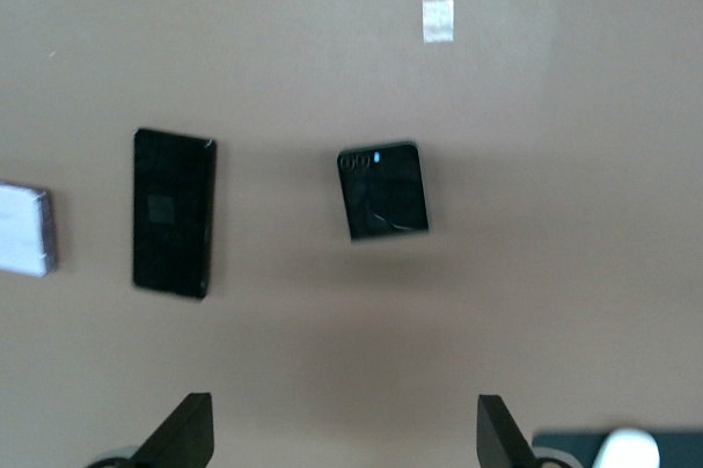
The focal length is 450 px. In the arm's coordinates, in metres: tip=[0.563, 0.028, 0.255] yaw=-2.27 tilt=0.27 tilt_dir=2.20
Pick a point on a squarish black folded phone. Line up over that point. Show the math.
Squarish black folded phone: pixel (385, 189)
Spot straight below the gripper: (380, 207)
Offset right in the picture ≈ 0.004 m
Offset up in the picture ≈ 0.017 m
Picture right, in the arm's axes = (cos(yaw), sin(yaw)) = (cos(-2.27), sin(-2.27)) = (-0.644, -0.765)
Picture up, in the arm's axes = (-sin(yaw), cos(yaw)) = (0.765, -0.644)
Move = offset right * picture right + offset up * picture up = 0.004 * (-0.644, -0.765) + 0.017 * (0.765, -0.644) = (0.010, -0.014) m
New position = tip + move = (0.563, 0.028) + (0.010, -0.014) = (0.573, 0.014) m
Distance to move = sqrt(0.010^2 + (-0.014)^2) = 0.017 m
Lined up already (within 0.02 m)? 0.017 < 0.02, so yes
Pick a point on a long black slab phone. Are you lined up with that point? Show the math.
Long black slab phone: pixel (174, 213)
Spot straight below the gripper: (380, 207)
Offset right in the picture ≈ -0.189 m
Offset up in the picture ≈ -0.004 m
Picture right, in the arm's axes = (cos(yaw), sin(yaw)) = (cos(-2.27), sin(-2.27)) = (-0.644, -0.765)
Picture up, in the arm's axes = (-sin(yaw), cos(yaw)) = (0.765, -0.644)
Move = offset right * picture right + offset up * picture up = -0.189 * (-0.644, -0.765) + (-0.004) * (0.765, -0.644) = (0.119, 0.147) m
New position = tip + move = (0.563, 0.028) + (0.119, 0.147) = (0.682, 0.175) m
Distance to move = sqrt(0.119^2 + 0.147^2) = 0.189 m
Lined up (within 0.02 m)? 0.189 >= 0.02, so no
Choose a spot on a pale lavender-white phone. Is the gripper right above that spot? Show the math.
Pale lavender-white phone: pixel (23, 228)
Spot straight below the gripper: (380, 207)
Offset right in the picture ≈ -0.336 m
Offset up in the picture ≈ -0.016 m
Picture right, in the arm's axes = (cos(yaw), sin(yaw)) = (cos(-2.27), sin(-2.27)) = (-0.644, -0.765)
Picture up, in the arm's axes = (-sin(yaw), cos(yaw)) = (0.765, -0.644)
Move = offset right * picture right + offset up * picture up = -0.336 * (-0.644, -0.765) + (-0.016) * (0.765, -0.644) = (0.204, 0.267) m
New position = tip + move = (0.563, 0.028) + (0.204, 0.267) = (0.767, 0.295) m
Distance to move = sqrt(0.204^2 + 0.267^2) = 0.336 m
Lined up (within 0.02 m)? 0.336 >= 0.02, so no
